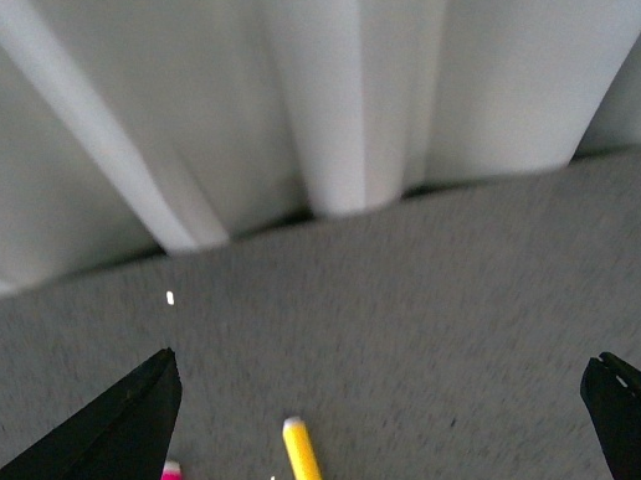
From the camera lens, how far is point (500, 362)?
308mm

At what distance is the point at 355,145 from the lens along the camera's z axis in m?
0.321

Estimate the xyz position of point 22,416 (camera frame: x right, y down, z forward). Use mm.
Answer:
(-200, 119, 330)

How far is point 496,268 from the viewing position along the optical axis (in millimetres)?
335

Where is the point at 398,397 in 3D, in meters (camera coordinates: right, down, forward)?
(0.049, 0.099, 0.306)

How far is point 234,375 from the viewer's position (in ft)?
1.067

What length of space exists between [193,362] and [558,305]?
245 mm

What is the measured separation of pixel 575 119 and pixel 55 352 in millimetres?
396

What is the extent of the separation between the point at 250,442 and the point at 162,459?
0.233 m

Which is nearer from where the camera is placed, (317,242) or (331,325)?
(331,325)

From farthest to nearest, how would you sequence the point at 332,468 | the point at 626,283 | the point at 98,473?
the point at 626,283 > the point at 332,468 > the point at 98,473

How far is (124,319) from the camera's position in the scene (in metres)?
0.351

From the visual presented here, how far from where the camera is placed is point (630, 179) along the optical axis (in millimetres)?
353

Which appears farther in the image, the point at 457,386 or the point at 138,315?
the point at 138,315

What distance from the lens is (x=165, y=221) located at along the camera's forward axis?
35.6cm

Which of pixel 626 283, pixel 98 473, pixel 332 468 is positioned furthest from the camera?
pixel 626 283

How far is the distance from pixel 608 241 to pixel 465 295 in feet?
0.354

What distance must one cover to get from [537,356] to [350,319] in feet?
0.398

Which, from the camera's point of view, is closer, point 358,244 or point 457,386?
point 457,386

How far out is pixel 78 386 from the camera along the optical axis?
334 mm

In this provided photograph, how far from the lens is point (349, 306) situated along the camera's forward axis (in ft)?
1.101

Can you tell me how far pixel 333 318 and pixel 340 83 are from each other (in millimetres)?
151

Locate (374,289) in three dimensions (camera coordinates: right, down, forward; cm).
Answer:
(3.7, 3.4, 33.9)
